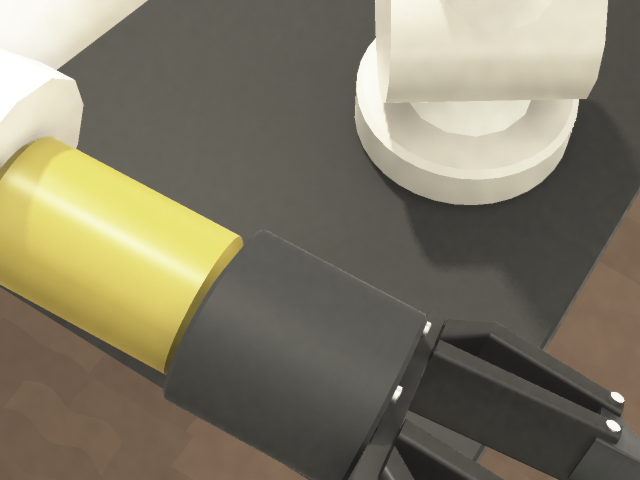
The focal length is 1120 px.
### does the camera sit more than 50 cm from the spot at (517, 389)
(yes/no)
no

### I'd like to know the distance between the spot at (527, 477) and the spot at (77, 248). Answer in a sentence.
The spot at (527, 477) and the spot at (77, 248) sit about 135.1 cm from each other.

### Camera-to-spot at (77, 248) range? Answer in a sentence.
The camera sees the spot at (77, 248) at a depth of 30.0 cm.

### what is distance of the spot at (335, 331) to the camera
Answer in a sentence.
The distance from the camera to the spot at (335, 331) is 29.5 cm.

### Let me check the distance from the spot at (17, 321) to the spot at (335, 331). Answer in a sentence.
The real-world distance between the spot at (17, 321) and the spot at (335, 331) is approximately 146.3 cm.

### From this vantage point, how far off is the spot at (17, 321)? Answer in a sentence.
Looking through the camera, the spot at (17, 321) is about 168.0 cm away.

### How far would I have to move to get from the spot at (441, 375) to the spot at (517, 389) in a straight line? Answer in a sentence.
distance from the spot at (441, 375) to the spot at (517, 389) is roughly 2.2 cm

### nearer the camera? the spot at (527, 477) or the spot at (419, 159)
Answer in a sentence.
The nearer to the camera, of the spot at (527, 477) and the spot at (419, 159), is the spot at (419, 159).

